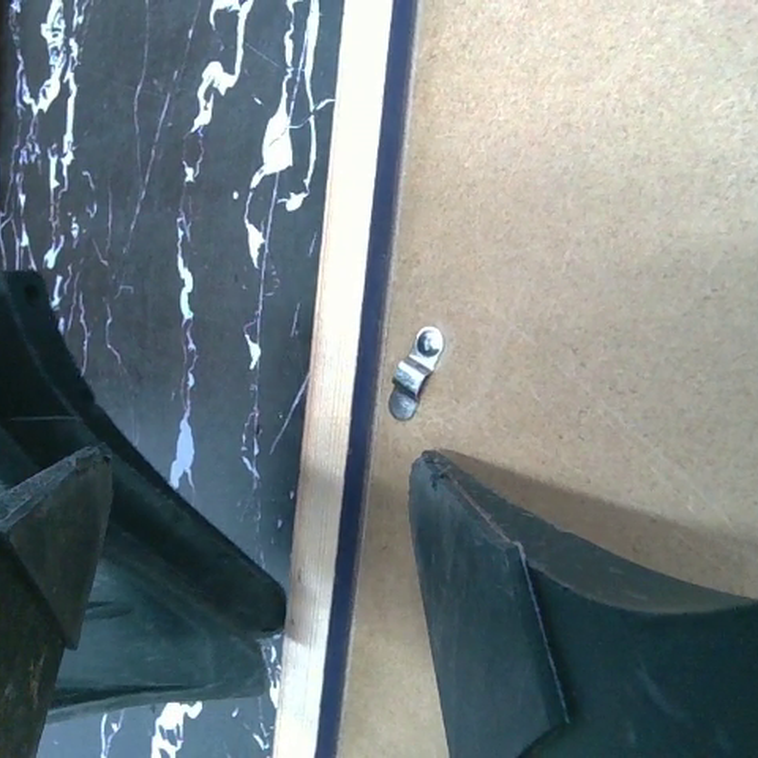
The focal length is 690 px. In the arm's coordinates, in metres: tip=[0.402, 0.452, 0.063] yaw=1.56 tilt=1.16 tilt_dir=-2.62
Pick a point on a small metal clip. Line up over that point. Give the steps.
Small metal clip: at (416, 367)
Spot straight below the gripper: (343, 460)
Gap right in the picture ≈ 0.019 m
Gap up in the picture ≈ 0.021 m
Picture right, in the arm's axes = (cos(yaw), sin(yaw)) = (cos(1.56), sin(1.56)) = (0.011, 1.000)
Picture up, in the arm's axes = (-sin(yaw), cos(yaw)) = (-1.000, 0.011)
Move = gap right × picture right + gap up × picture up = 0.019 × (0.011, 1.000) + 0.021 × (-1.000, 0.011) = (-0.021, 0.019) m
New position = tip + move = (0.402, 0.452) + (-0.021, 0.019) = (0.381, 0.471) m
Length of the move = √((-0.021)² + 0.019²) = 0.028 m
Lined up before the move (within 0.02 m)? 0.028 ≥ 0.02, so no
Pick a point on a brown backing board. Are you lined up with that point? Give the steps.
Brown backing board: at (676, 253)
Spot straight below the gripper: (343, 460)
Gap right in the picture ≈ 0.075 m
Gap up in the picture ≈ 0.038 m
Picture right, in the arm's axes = (cos(yaw), sin(yaw)) = (cos(1.56), sin(1.56)) = (0.011, 1.000)
Picture up, in the arm's axes = (-sin(yaw), cos(yaw)) = (-1.000, 0.011)
Move = gap right × picture right + gap up × picture up = 0.075 × (0.011, 1.000) + 0.038 × (-1.000, 0.011) = (-0.037, 0.075) m
New position = tip + move = (0.402, 0.452) + (-0.037, 0.075) = (0.365, 0.527) m
Length of the move = √((-0.037)² + 0.075²) = 0.084 m
Lined up (within 0.02 m)? 0.084 ≥ 0.02, so no
